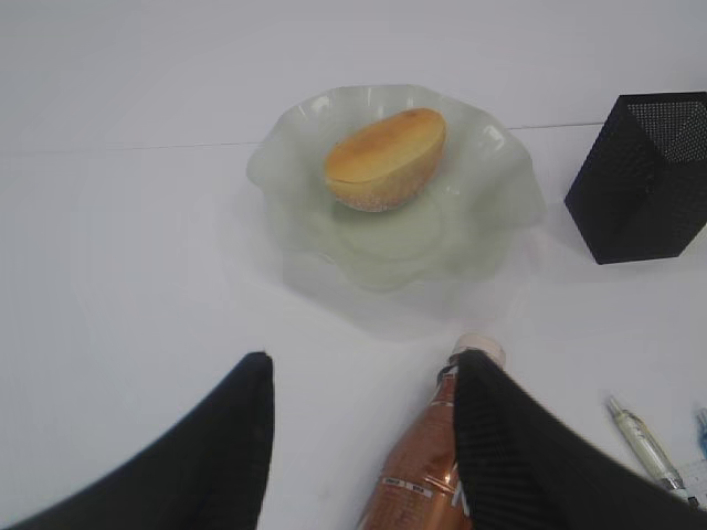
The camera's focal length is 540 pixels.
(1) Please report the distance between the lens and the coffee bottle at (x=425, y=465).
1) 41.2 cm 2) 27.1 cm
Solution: 2
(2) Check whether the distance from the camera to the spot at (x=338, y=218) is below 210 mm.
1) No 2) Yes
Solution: 1
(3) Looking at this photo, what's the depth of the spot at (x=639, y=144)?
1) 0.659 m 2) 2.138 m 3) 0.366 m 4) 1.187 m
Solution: 3
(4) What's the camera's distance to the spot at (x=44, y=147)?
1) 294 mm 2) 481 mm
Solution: 2
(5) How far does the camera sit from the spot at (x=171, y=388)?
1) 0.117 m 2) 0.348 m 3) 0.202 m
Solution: 2
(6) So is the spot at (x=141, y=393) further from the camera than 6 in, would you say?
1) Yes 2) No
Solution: 1
